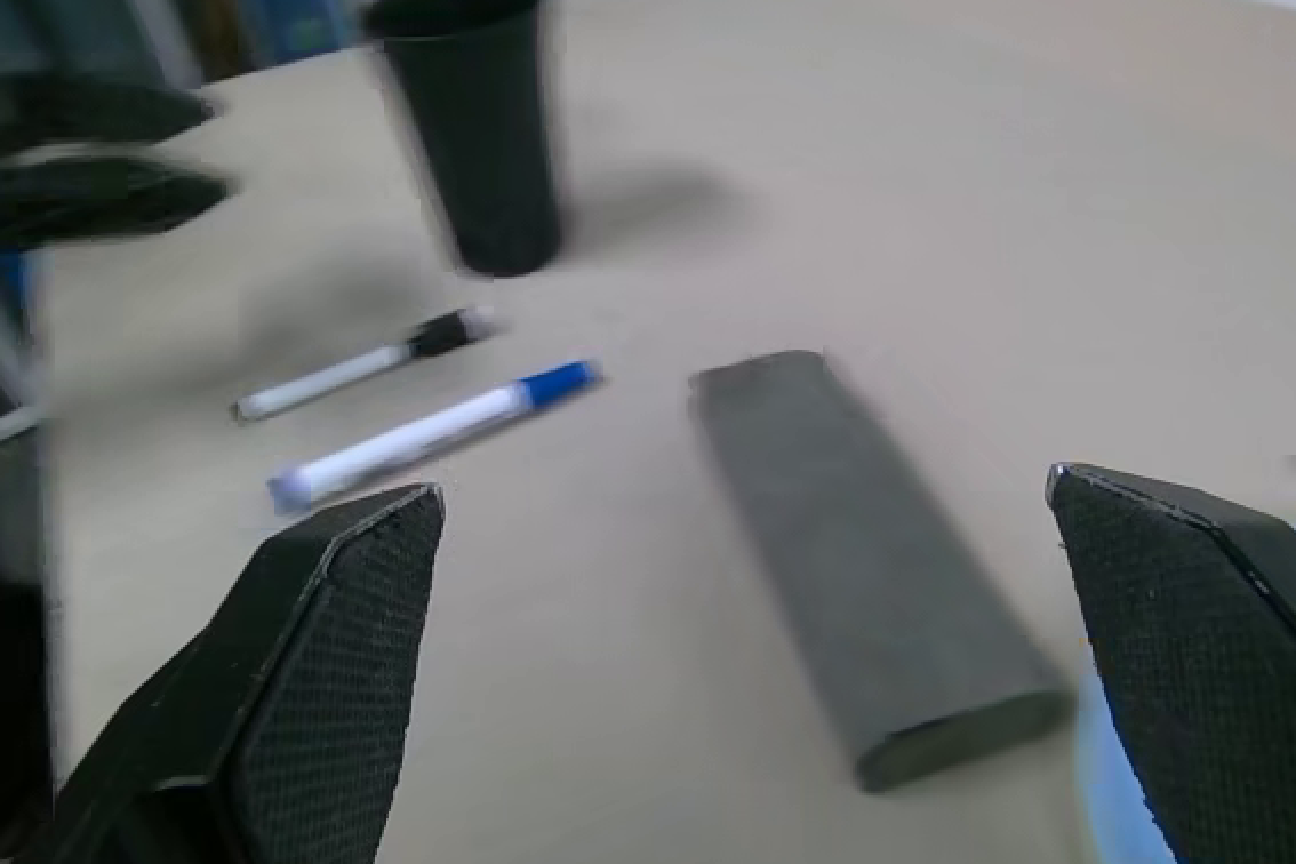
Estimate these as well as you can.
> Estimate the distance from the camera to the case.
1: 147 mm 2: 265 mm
2
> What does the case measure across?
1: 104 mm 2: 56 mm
2
